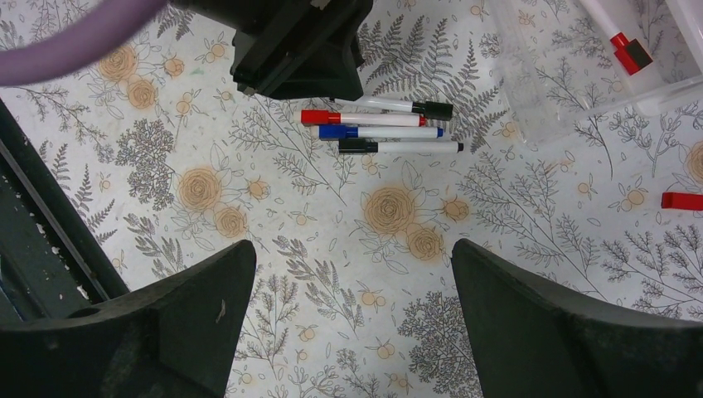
<question>Where would you grab the red cap at (675, 201), its left or right side, to pull it out toward the nearest side edge of the image?
(A) left
(B) right</question>
<answer>B</answer>
<question>From the camera's view, which way should the gripper move to reach the red cap at (675, 201): right or left?
(A) right
(B) left</question>
<answer>A</answer>
